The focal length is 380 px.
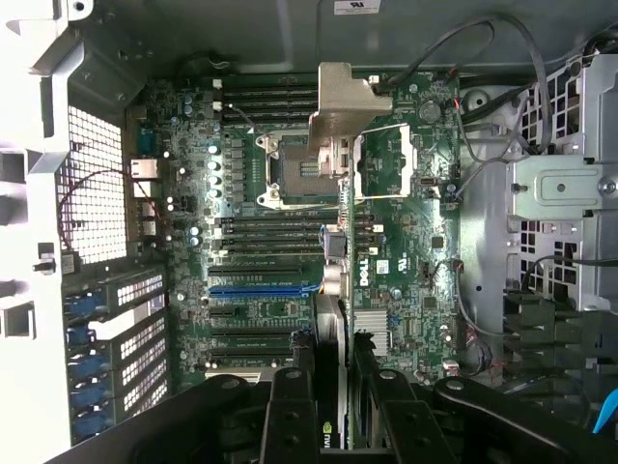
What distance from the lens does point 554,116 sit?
31.9cm

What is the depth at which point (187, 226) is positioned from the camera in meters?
0.372

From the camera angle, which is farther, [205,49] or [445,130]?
[445,130]

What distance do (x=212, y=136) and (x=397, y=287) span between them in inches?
9.08

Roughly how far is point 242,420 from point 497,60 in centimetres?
36.7

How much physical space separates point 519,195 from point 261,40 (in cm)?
23.3

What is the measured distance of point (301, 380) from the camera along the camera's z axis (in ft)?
0.346

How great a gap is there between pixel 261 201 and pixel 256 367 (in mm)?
164

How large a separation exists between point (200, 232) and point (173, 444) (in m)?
0.301

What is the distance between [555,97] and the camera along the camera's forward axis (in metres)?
0.317

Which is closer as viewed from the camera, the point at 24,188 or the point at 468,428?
the point at 468,428

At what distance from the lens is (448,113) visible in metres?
0.359

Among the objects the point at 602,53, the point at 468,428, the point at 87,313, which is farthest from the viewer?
the point at 602,53

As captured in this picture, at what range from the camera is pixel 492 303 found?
1.246 feet

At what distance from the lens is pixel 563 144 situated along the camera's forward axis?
1.006 feet

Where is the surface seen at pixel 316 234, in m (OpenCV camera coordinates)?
(0.008, -0.002, 0.367)

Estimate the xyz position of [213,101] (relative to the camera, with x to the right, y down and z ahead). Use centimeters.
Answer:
(-8.8, -12.7, 35.4)

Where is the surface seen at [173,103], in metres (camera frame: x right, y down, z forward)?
(-0.130, -0.128, 0.366)

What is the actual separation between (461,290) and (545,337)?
9.3 centimetres

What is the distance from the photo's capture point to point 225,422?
94 mm

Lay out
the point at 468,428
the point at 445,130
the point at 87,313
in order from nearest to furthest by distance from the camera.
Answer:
the point at 468,428
the point at 87,313
the point at 445,130

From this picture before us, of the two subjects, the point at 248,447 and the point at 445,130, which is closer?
the point at 248,447

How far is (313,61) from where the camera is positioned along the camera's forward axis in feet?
1.113
